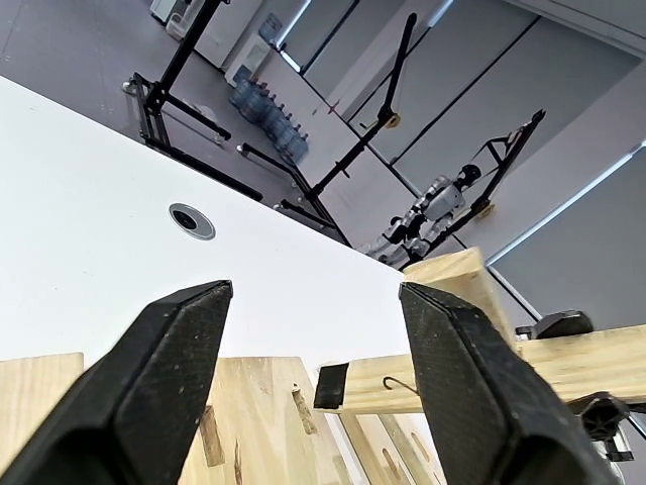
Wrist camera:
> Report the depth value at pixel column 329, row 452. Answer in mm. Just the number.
244
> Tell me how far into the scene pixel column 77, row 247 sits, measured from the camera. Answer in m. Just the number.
0.239
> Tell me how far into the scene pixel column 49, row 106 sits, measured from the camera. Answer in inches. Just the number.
12.8
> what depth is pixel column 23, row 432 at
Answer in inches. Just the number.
5.1
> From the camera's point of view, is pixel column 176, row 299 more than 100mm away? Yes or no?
No
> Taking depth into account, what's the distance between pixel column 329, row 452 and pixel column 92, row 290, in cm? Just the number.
21.8
